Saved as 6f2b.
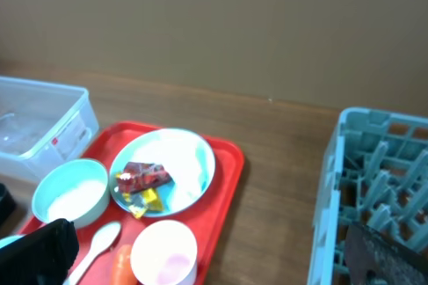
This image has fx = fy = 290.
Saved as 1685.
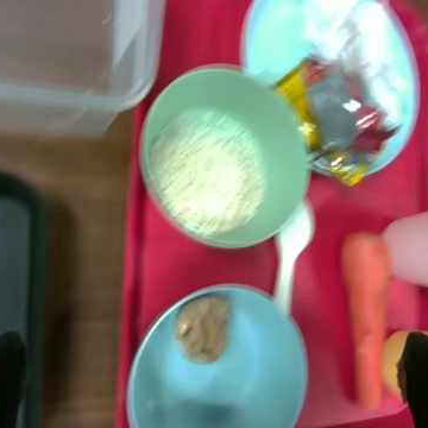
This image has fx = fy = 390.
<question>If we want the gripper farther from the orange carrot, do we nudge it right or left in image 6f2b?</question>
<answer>right</answer>
